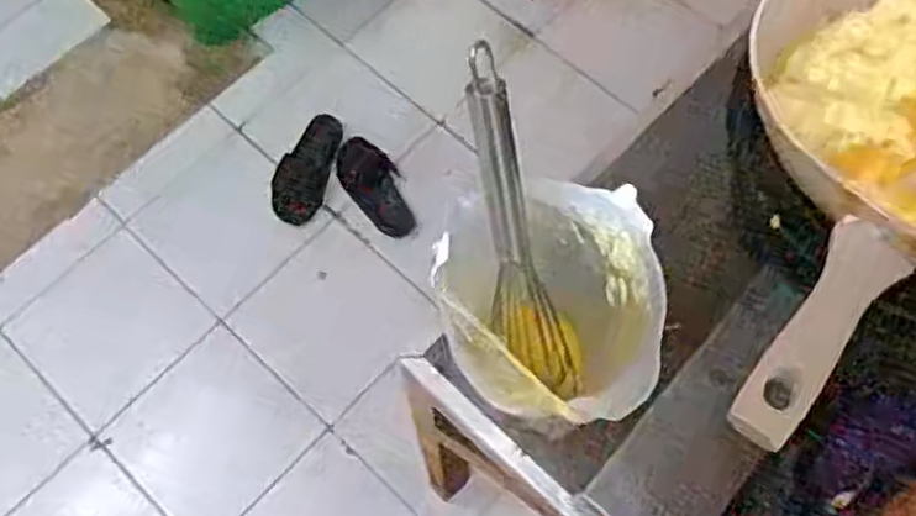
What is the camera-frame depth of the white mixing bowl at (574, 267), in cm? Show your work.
Edges: (548, 179), (548, 417)
True size across the line of sight: about 17.1 cm
Apparent size = 417 - 179 = 238 px
Focal length: about 820 px
Depth = focal length * true size / apparent size = 820 * 17.1 / 238 = 58.9 cm
